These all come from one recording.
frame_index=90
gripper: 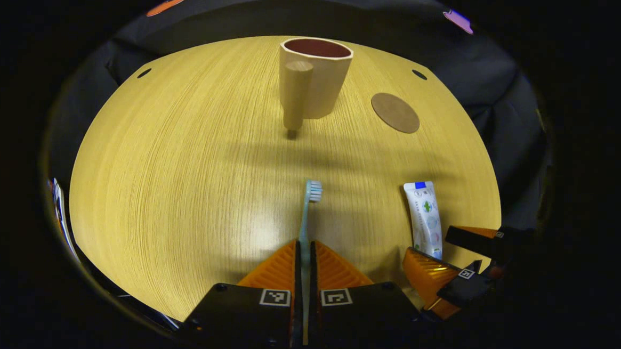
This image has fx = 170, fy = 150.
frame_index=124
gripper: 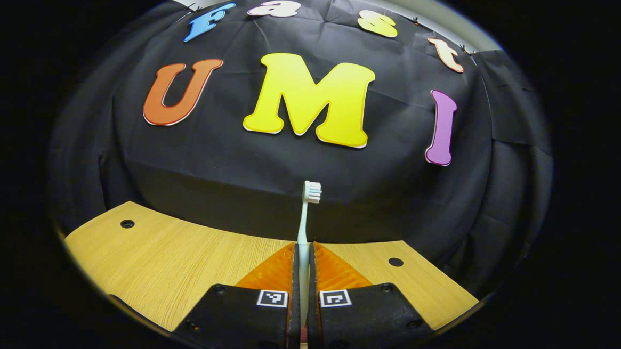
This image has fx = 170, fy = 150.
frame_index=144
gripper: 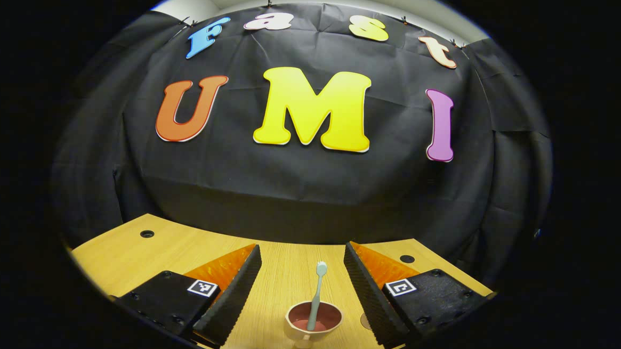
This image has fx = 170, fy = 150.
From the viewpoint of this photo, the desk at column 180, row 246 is 35.3 cm away.
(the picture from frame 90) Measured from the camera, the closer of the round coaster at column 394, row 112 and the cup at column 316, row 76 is the cup.
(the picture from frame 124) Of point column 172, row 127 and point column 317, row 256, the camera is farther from point column 172, row 127.
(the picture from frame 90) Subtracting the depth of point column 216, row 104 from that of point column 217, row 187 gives -4.0 cm.
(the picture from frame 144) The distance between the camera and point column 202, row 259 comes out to 33.6 cm.
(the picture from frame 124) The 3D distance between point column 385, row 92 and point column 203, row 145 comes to 65.7 cm.
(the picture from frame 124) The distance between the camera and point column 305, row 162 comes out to 52.0 cm.
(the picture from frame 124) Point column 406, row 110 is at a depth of 52.7 cm.
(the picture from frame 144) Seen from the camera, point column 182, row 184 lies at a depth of 49.1 cm.
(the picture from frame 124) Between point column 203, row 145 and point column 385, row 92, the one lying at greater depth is point column 385, row 92.
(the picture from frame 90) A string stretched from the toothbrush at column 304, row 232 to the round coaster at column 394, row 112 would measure 23.5 cm.
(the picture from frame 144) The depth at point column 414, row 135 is 55.3 cm.
